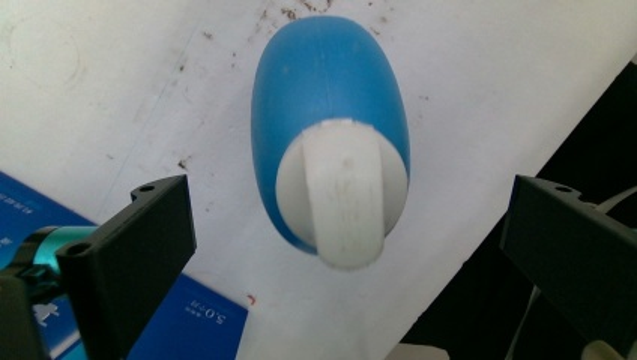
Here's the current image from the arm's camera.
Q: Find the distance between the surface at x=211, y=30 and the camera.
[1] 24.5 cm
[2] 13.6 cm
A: [1]
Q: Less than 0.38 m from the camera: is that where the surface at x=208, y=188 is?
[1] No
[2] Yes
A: [2]
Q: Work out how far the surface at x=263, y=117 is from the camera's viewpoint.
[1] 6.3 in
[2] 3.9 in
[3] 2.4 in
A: [2]
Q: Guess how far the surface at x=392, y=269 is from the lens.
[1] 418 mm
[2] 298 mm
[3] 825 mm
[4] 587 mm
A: [2]
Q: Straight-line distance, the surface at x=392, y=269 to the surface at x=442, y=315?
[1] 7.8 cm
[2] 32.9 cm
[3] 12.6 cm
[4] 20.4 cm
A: [4]
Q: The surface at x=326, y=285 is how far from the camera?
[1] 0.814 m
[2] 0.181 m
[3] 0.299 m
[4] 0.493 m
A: [3]
